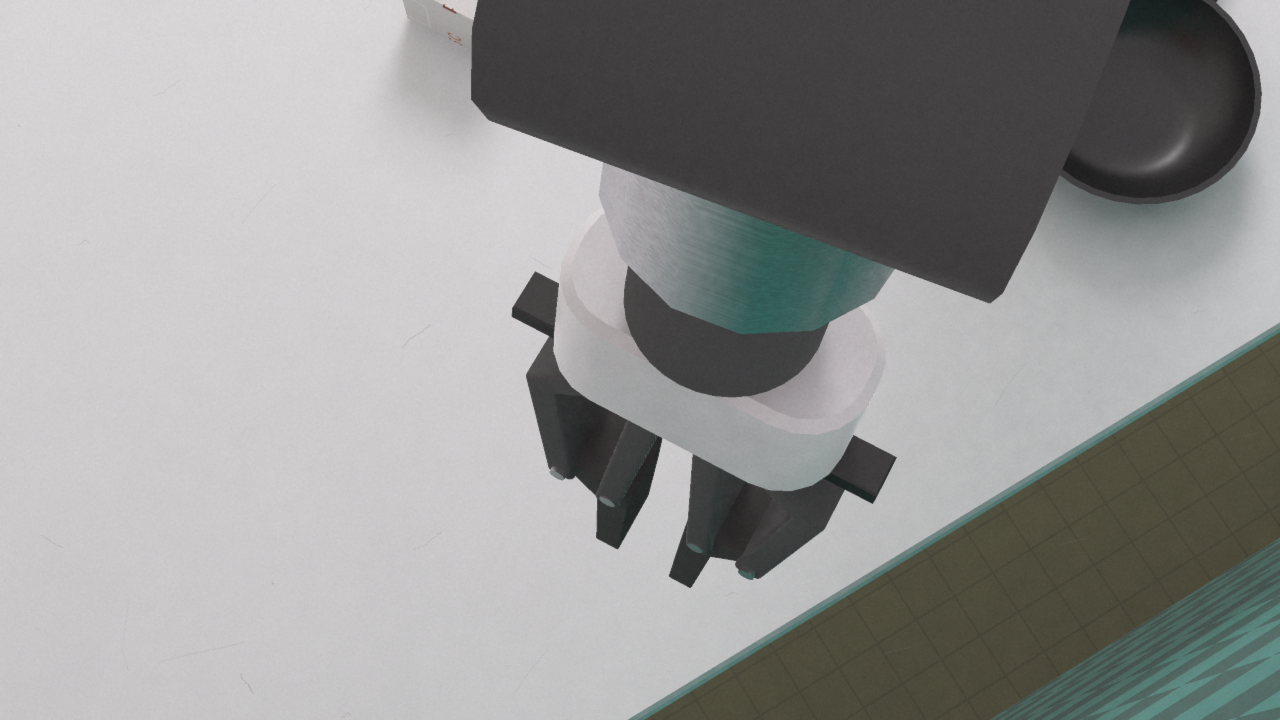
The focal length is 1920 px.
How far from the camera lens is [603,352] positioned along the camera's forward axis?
412 millimetres

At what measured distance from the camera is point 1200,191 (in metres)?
0.85

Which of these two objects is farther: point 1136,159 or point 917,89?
point 1136,159

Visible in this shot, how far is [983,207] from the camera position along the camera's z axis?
267mm

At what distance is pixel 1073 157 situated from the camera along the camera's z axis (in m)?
0.88

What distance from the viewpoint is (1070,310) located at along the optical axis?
0.86m

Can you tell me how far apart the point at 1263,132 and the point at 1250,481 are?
73.2cm

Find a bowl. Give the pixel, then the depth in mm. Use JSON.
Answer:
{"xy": [1168, 105], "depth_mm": 885}

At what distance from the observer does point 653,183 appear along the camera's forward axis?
0.32 metres

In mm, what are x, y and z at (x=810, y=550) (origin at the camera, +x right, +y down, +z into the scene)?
(74, 83, 836)

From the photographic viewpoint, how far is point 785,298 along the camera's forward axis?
33.5 centimetres

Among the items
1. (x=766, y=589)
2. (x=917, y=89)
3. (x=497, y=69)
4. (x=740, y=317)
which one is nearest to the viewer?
(x=917, y=89)

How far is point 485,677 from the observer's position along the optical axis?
82.2 centimetres

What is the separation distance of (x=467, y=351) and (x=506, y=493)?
0.07 metres

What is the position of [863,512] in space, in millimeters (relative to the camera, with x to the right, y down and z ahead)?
(98, 67, 840)

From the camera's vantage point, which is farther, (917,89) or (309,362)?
(309,362)

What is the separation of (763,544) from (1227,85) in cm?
49.1
